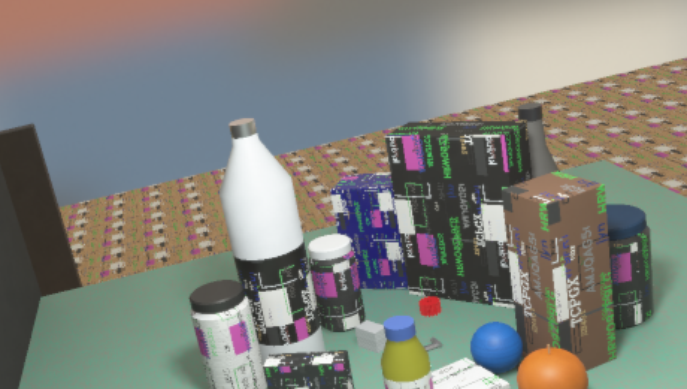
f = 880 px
Q: So how far away from us is the block seen at (371,335) in this picture in centimeters? Reply in plain English.
A: That's 109.0 cm.
Q: I'm trying to tell which is farther from the camera, the spot at (536,214) or the spot at (372,362). Reply in plain English.
A: Farther: the spot at (372,362)
Q: Is it the ball seen at (496,347) or the spot at (454,211) that's farther from the camera? Reply in plain English.
A: The spot at (454,211), by depth.
